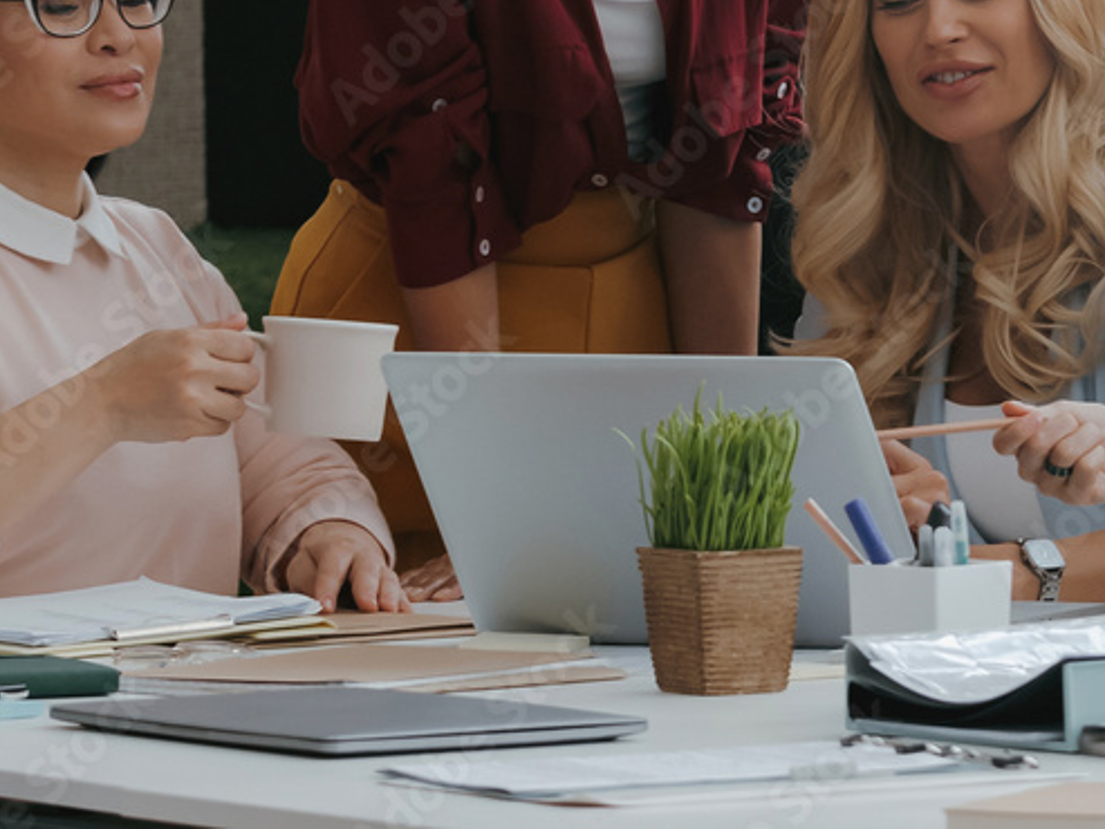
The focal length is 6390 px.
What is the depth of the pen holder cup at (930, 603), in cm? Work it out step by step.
Edges: (849, 602), (1011, 596)
Physical size across the view ≈ 12.0 cm
Apparent size = √((1011 − 849)² + (602 − 596)²) = 162 px
Depth = focal length × physical size / apparent size = 6390 × 12.0 / 162 = 473.3 cm
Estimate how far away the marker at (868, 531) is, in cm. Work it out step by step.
Edges: (850, 499), (885, 564)
Physical size across the view ≈ 5.5 cm
Apparent size = √((885 − 850)² + (564 − 499)²) = 74 px
Depth = focal length × physical size / apparent size = 6390 × 5.5 / 74 = 474.9 cm
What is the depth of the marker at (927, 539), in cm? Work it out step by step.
Edges: (934, 503), (932, 566)
Physical size across the view ≈ 4.7 cm
Apparent size = √((934 − 932)² + (566 − 503)²) = 63 px
Depth = focal length × physical size / apparent size = 6390 × 4.7 / 63 = 476.7 cm
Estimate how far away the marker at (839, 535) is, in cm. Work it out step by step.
Edges: (805, 499), (862, 564)
Physical size across the view ≈ 6.4 cm
Apparent size = √((862 − 805)² + (564 − 499)²) = 86 px
Depth = focal length × physical size / apparent size = 6390 × 6.4 / 86 = 475.5 cm
